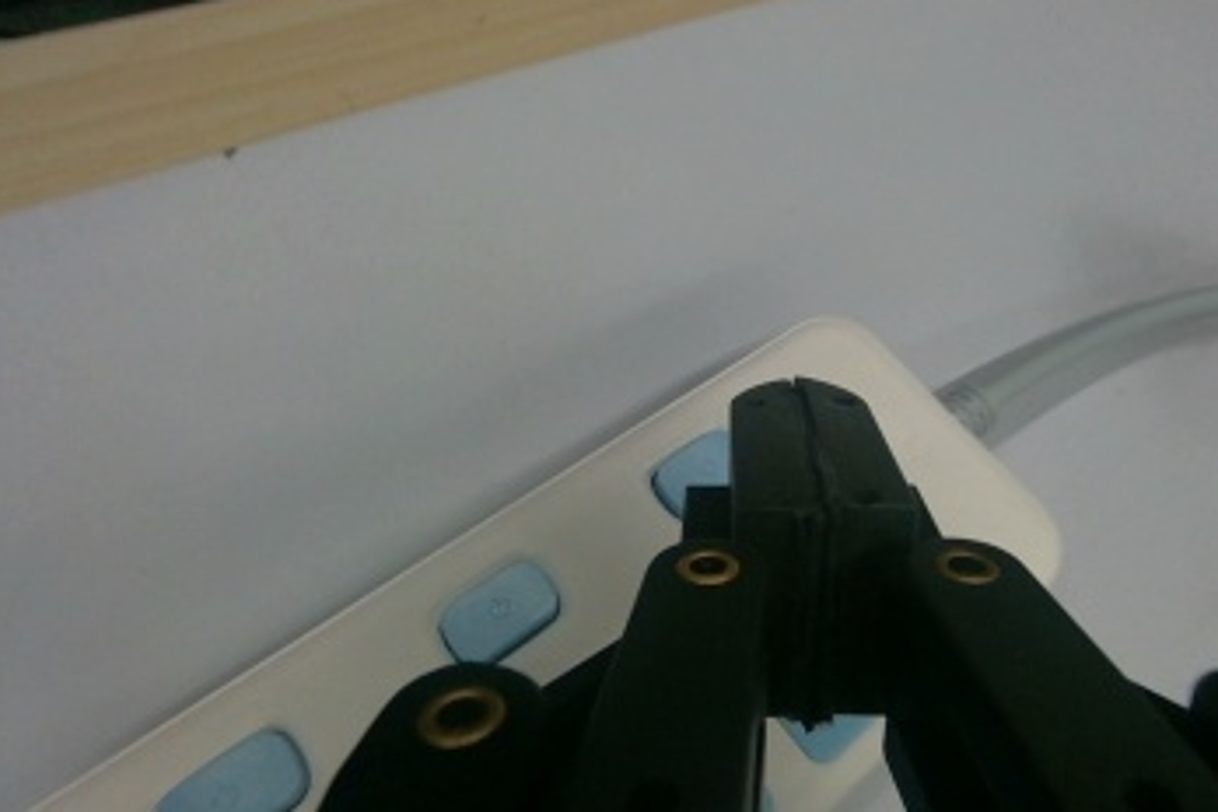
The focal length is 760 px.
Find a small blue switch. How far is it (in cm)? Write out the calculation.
Position in the image: (502, 614)
Opposite edges: (448, 648), (547, 582)
Span in pixels = √((547 − 448)² + (648 − 582)²) = 119 px
Actual span ≈ 1.8 cm
Distance from the camera = focal length × actual span ÷ span in pixels = 760 × 1.8 ÷ 119 = 11.5 cm
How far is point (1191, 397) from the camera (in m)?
0.20
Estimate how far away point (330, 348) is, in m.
0.17
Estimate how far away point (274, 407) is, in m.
0.17
